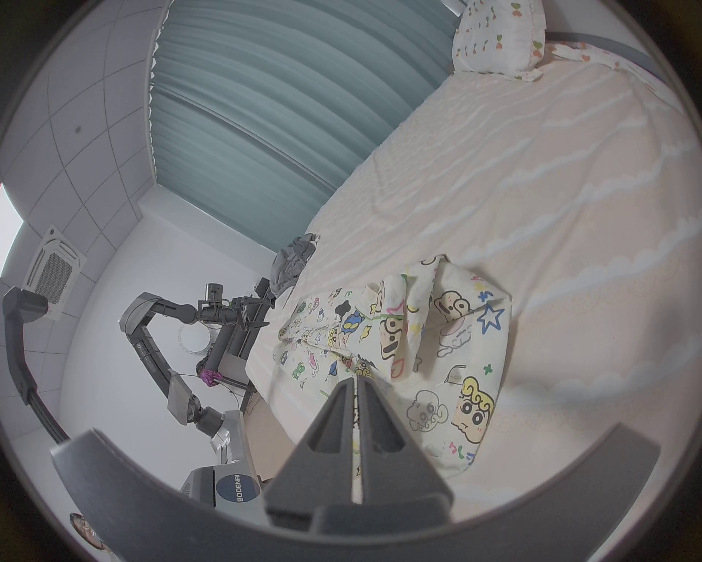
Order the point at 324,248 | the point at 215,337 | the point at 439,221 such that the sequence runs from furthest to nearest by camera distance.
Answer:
the point at 215,337 → the point at 324,248 → the point at 439,221

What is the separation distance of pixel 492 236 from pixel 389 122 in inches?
56.68

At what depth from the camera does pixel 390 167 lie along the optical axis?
593 mm

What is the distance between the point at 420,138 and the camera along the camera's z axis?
496 millimetres

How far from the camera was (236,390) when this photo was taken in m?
2.235

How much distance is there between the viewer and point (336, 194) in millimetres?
1315

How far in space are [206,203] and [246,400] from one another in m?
2.896

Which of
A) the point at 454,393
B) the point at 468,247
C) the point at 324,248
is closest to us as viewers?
the point at 454,393

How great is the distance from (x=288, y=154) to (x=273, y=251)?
5.468 ft

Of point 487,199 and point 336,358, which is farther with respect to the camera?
point 336,358

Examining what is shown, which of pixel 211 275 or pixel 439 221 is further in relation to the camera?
pixel 211 275

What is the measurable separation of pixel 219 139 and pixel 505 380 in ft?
7.842

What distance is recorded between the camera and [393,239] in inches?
13.65

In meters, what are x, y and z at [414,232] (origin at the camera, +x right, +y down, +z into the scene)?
(0.105, -0.080, 0.299)

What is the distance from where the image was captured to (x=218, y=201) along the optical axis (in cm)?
210.8

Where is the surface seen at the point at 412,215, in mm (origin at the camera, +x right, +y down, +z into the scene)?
(115, -122, 332)

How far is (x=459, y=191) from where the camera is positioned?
248 millimetres

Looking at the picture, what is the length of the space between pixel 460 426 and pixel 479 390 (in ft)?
0.107

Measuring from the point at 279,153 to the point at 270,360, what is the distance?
169.3 centimetres

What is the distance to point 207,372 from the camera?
1.856 metres

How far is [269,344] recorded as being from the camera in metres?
0.792

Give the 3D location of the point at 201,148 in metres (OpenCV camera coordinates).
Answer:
(-1.617, -1.432, 1.439)

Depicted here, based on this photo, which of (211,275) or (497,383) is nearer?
(497,383)
